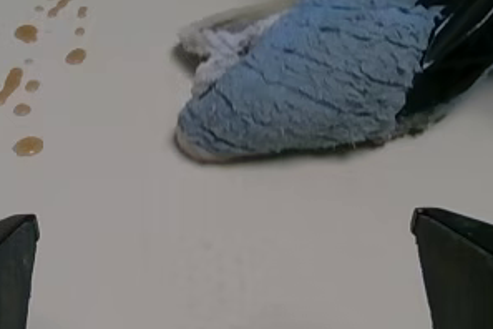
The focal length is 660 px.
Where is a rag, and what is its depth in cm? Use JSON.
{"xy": [311, 73], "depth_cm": 22.7}
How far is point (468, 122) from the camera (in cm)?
25.7
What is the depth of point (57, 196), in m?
0.225
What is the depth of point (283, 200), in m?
0.226
